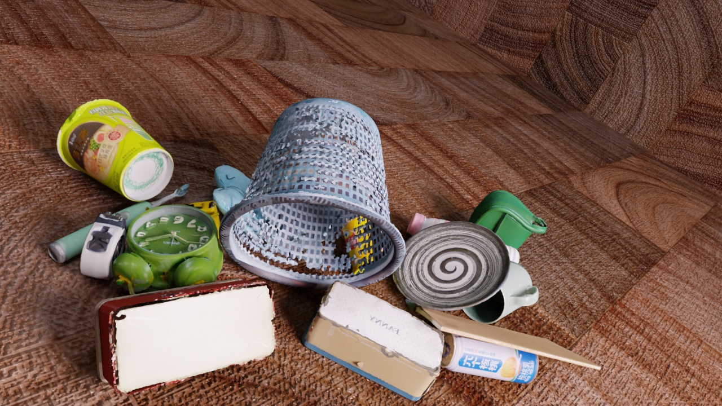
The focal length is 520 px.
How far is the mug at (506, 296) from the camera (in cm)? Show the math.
Edges: (474, 320), (526, 269)
Physical size across the line of sight ≈ 11.5 cm
Size in pixels = √((526 − 474)² + (320 − 269)²) = 73 px
Depth = focal length × physical size / size in pixels = 520 × 11.5 / 73 = 81.9 cm
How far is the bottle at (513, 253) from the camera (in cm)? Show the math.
Edges: (409, 223), (519, 252)
Physical size across the line of sight ≈ 20.3 cm
Size in pixels = √((519 − 409)² + (252 − 223)²) = 114 px
Depth = focal length × physical size / size in pixels = 520 × 20.3 / 114 = 92.6 cm
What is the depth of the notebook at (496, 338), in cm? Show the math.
Edges: (423, 316), (588, 360)
Physical size across the line of sight ≈ 23.5 cm
Size in pixels = √((588 − 423)² + (360 − 316)²) = 171 px
Depth = focal length × physical size / size in pixels = 520 × 23.5 / 171 = 71.5 cm
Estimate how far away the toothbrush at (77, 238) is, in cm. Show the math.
Edges: (49, 256), (189, 186)
Physical size across the line of sight ≈ 20.6 cm
Size in pixels = √((189 − 49)² + (256 − 186)²) = 157 px
Depth = focal length × physical size / size in pixels = 520 × 20.6 / 157 = 68.2 cm
